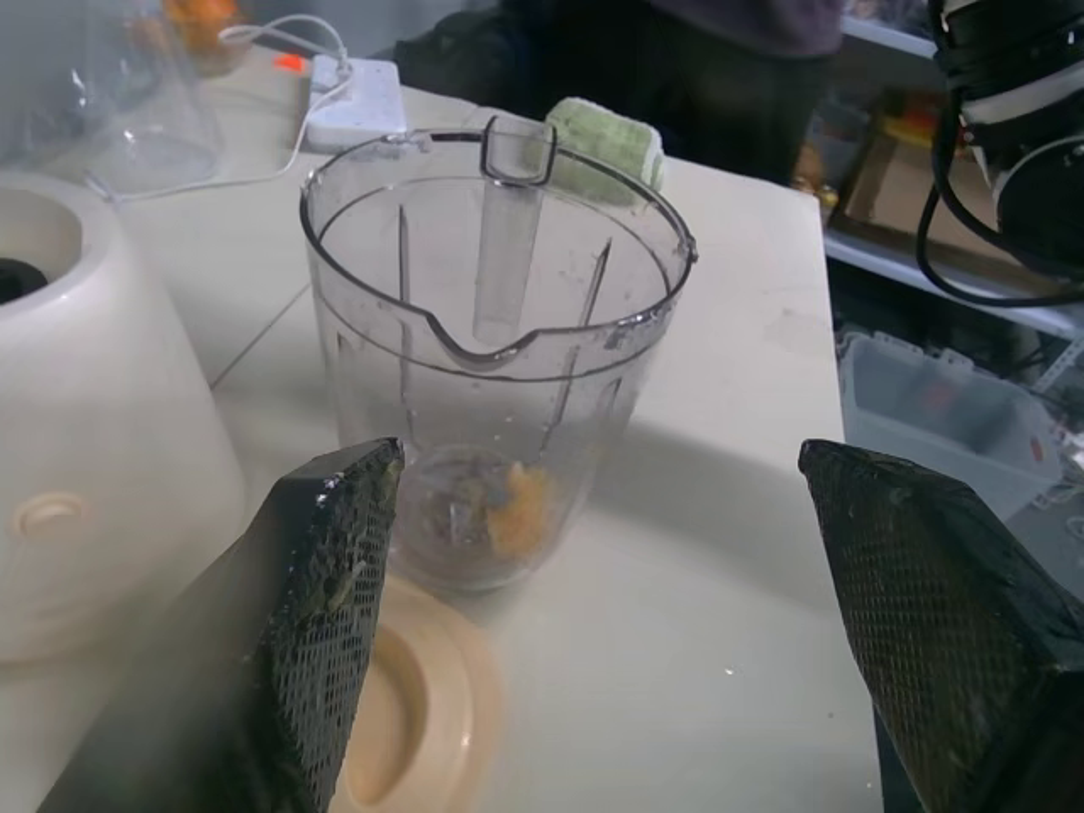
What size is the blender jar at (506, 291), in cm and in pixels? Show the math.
Real size ≈ 18.0 cm
Edges: (481, 131), (548, 552)
Size in pixels = √((548 − 481)² + (552 − 131)²) = 426 px
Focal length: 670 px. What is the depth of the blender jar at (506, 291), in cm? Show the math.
Depth = focal length × real size ÷ size in pixels = 670 × 18.0 ÷ 426 = 28.3 cm
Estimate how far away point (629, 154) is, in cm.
63.8
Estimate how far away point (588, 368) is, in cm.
19.6
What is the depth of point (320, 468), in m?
0.081
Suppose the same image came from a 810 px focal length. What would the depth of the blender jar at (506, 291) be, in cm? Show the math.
Depth = focal length × real size ÷ size in pixels = 810 × 18.0 ÷ 426 = 34.2 cm
